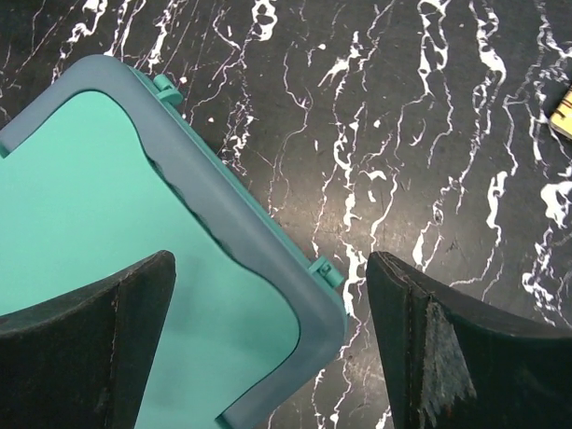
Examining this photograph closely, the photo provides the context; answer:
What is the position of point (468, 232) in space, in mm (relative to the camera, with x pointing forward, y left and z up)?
(326, -164, -16)

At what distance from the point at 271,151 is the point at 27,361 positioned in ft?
0.96

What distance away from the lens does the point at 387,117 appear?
33.7 cm

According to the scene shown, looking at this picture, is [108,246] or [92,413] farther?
[108,246]

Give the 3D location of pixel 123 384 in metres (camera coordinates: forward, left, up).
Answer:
(0.101, 0.045, -0.047)

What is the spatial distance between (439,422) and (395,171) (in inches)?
10.73

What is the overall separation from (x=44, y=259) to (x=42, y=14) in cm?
30.9

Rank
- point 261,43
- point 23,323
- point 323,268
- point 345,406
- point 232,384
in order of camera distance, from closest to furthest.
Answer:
1. point 23,323
2. point 232,384
3. point 323,268
4. point 345,406
5. point 261,43

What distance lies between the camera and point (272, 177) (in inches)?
13.39

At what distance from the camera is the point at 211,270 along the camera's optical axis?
18.3 centimetres

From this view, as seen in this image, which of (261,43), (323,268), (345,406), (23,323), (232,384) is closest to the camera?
(23,323)

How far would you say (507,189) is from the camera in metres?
0.33

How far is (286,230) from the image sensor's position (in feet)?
1.10

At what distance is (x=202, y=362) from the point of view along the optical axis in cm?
18.0

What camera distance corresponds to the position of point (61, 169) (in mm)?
191

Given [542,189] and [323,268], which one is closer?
[323,268]

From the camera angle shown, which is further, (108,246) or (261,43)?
(261,43)

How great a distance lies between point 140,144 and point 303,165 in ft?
0.57

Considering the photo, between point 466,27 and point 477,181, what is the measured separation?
145 millimetres

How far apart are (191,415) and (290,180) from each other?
0.21m

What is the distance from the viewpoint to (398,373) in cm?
10.9

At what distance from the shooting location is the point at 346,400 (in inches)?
12.69

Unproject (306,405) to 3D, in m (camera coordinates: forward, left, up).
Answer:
(0.324, -0.018, -0.170)
